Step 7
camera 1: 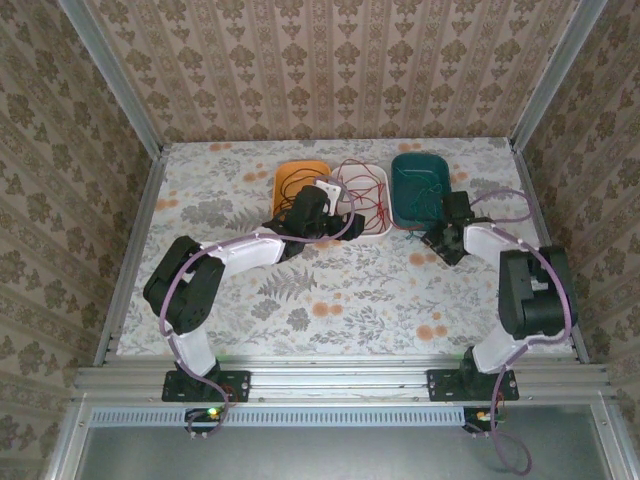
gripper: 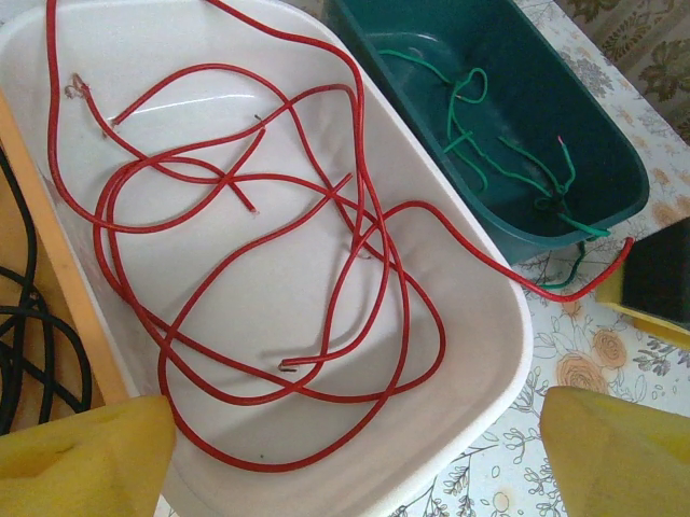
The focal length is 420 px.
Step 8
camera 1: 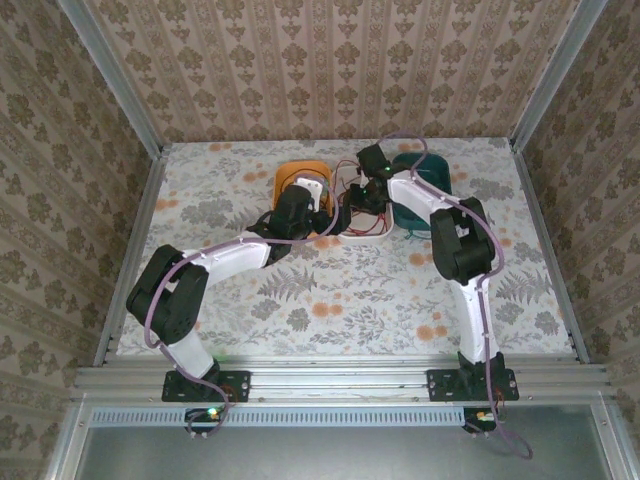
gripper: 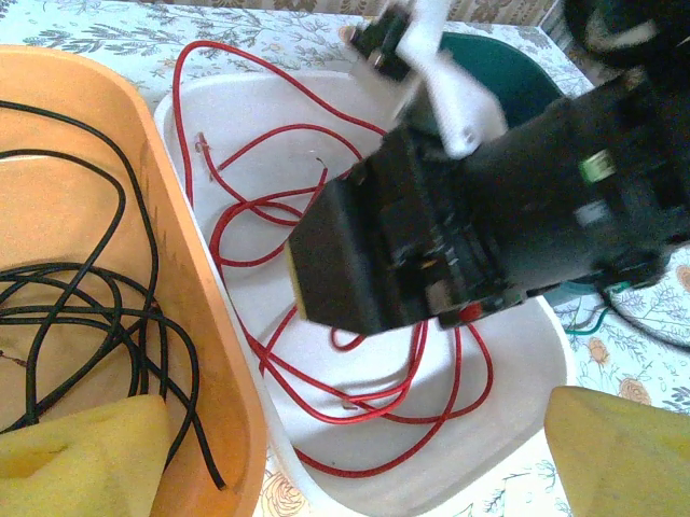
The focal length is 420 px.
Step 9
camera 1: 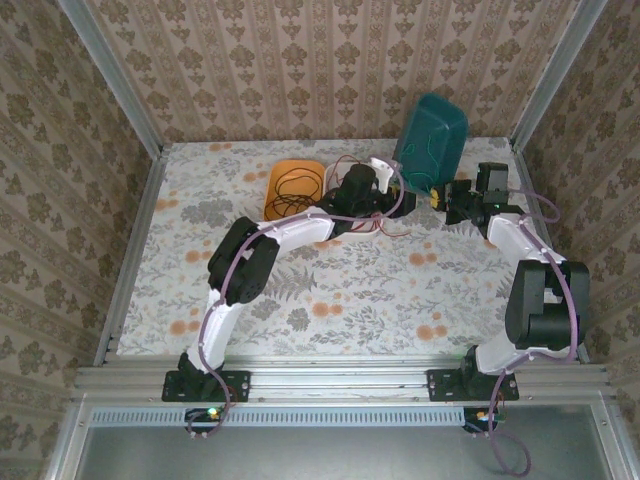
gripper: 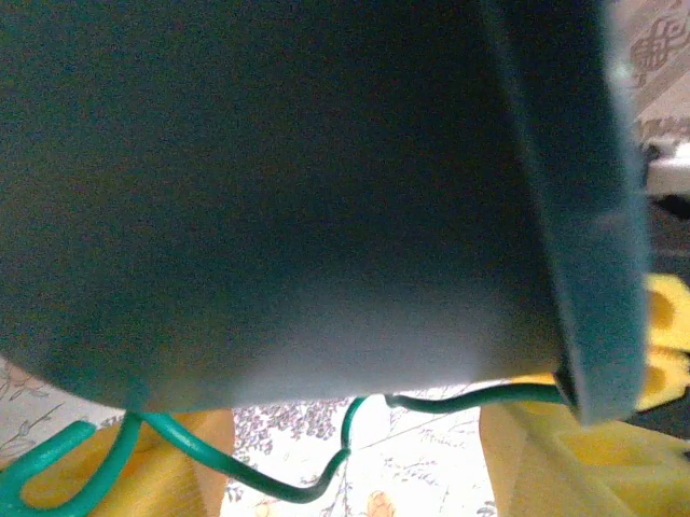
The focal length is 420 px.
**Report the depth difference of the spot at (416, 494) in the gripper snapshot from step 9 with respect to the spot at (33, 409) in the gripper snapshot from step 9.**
0.060 m.

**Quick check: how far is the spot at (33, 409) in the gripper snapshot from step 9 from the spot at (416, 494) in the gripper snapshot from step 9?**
About 0.203 m apart.

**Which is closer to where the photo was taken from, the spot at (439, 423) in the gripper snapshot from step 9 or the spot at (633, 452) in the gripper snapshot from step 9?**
It looks like the spot at (633, 452) in the gripper snapshot from step 9 is nearer.

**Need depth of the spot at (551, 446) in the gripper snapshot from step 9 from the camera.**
Maybe 0.067 m.

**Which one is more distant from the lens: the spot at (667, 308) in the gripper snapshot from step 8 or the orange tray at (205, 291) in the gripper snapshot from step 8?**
The spot at (667, 308) in the gripper snapshot from step 8, by depth.

